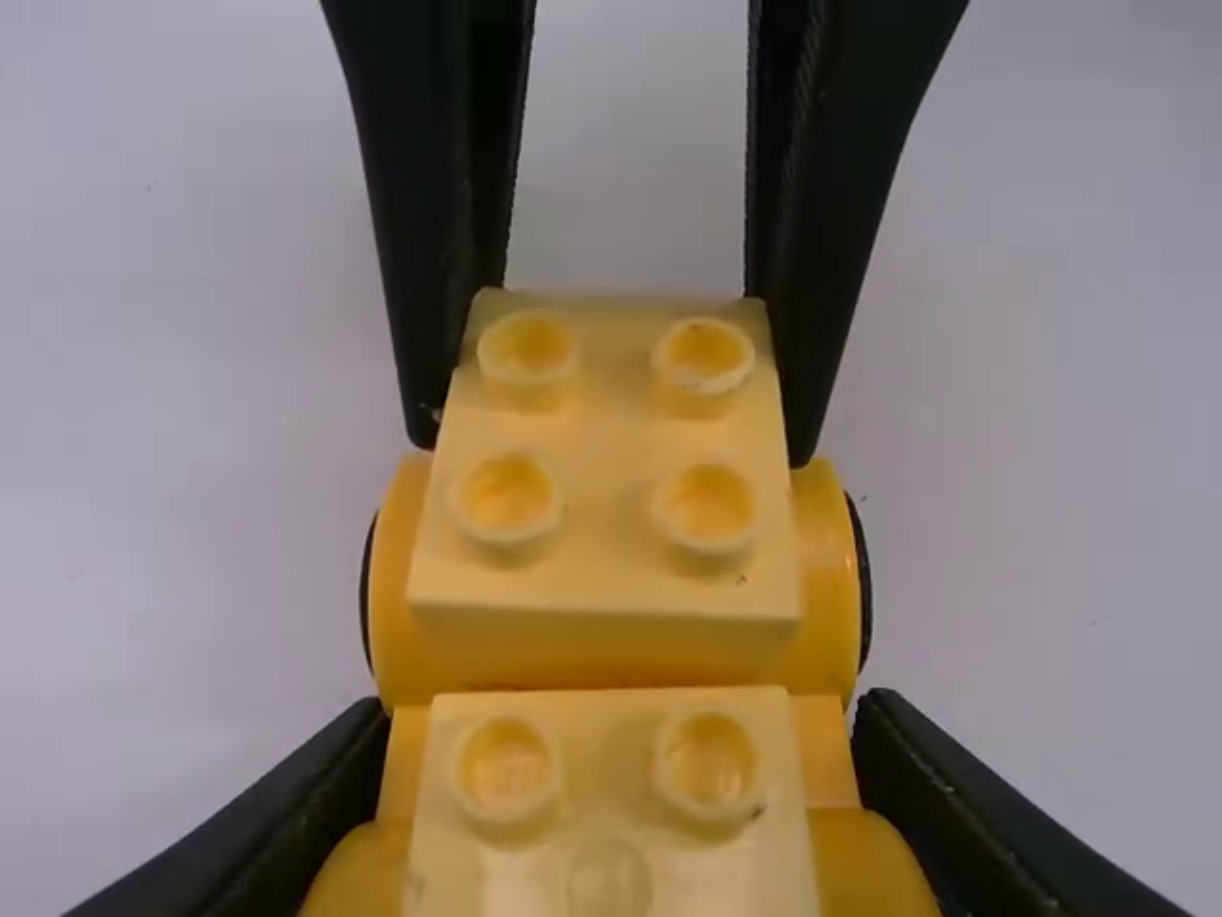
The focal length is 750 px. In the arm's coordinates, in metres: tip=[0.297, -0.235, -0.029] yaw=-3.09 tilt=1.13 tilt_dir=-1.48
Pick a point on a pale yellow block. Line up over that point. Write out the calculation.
Pale yellow block: at (608, 805)
Where the gripper would land: (631, 736)
Error right in the image ≈ 0.000 m
Error up in the image ≈ -0.016 m
Image right, in the arm's axes = (cos(yaw), sin(yaw)) = (cos(-3.09), sin(-3.09)) = (-0.999, -0.052)
Image up, in the arm's axes = (-sin(yaw), cos(yaw)) = (0.052, -0.999)
Move = error right * image right + error up * image up = 0.000 * (-0.999, -0.052) + (-0.016) * (0.052, -0.999) = (-0.001, 0.016) m
Target = tip + move = (0.297, -0.235) + (-0.001, 0.016) = (0.296, -0.219) m
Distance to move = sqrt((-0.001)^2 + 0.016^2) = 0.016 m
Lined up already (within 0.02 m)? 0.016 < 0.02, so yes
